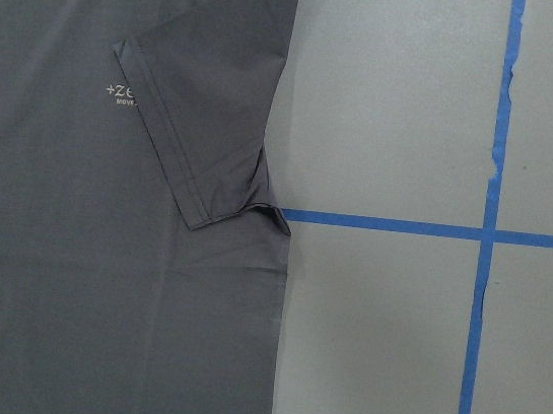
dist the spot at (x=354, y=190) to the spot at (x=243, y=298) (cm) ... 13.3
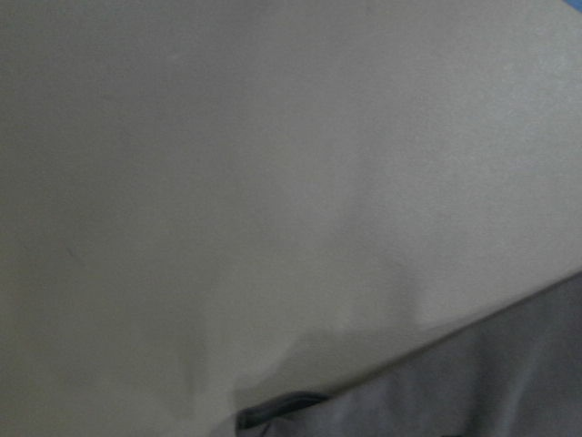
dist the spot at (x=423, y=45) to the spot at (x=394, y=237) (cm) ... 9.2
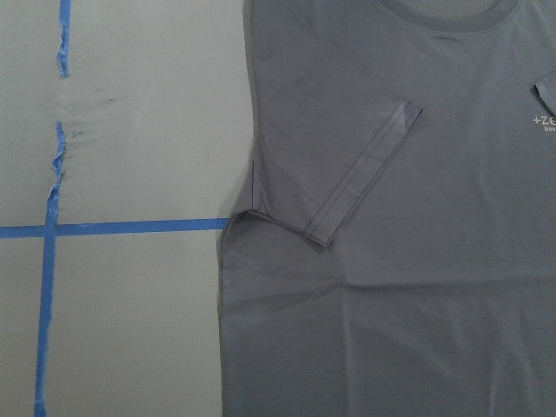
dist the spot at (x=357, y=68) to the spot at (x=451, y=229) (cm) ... 18.1
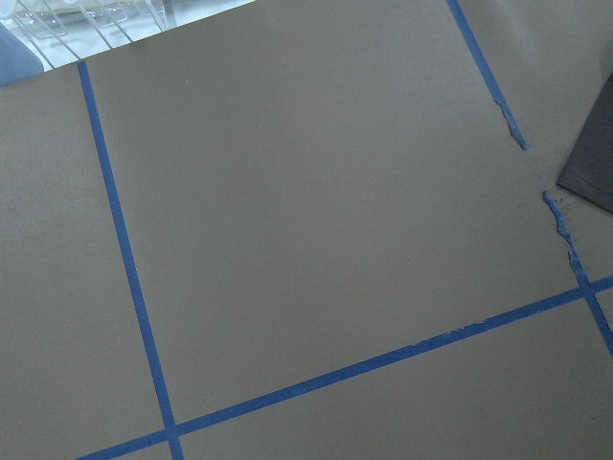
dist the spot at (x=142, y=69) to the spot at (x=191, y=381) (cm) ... 33.1
